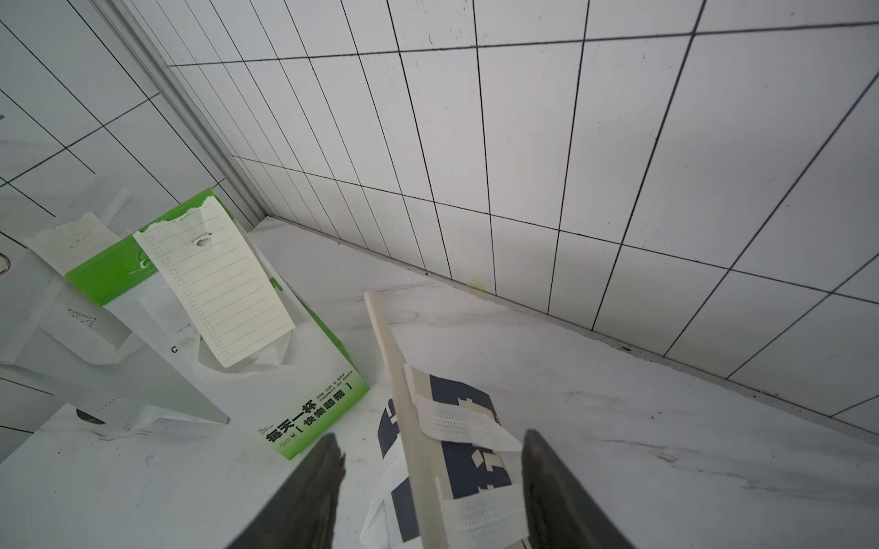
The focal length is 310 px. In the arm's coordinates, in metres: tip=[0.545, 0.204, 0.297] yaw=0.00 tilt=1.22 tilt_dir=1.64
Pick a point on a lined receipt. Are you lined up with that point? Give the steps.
Lined receipt: pixel (199, 252)
Spot straight below the gripper: (481, 540)
Offset right in the image ≈ -0.216 m
Offset up in the image ≈ 0.171 m
Image right, in the arm's axes = (cos(yaw), sin(yaw)) = (cos(0.00), sin(0.00)) = (1.000, 0.000)
Image up, in the arm's axes = (-sin(yaw), cos(yaw)) = (0.000, 1.000)
Move = offset right * image right + offset up * image up = -0.216 * (1.000, 0.000) + 0.171 * (0.000, 1.000) = (-0.216, 0.171) m
Target = tip + move = (0.545, 0.204) + (-0.216, 0.171) = (0.329, 0.375) m
Length of the move = sqrt((-0.216)^2 + 0.171^2) = 0.275 m
Lined up (within 0.02 m)? 0.275 >= 0.02, so no
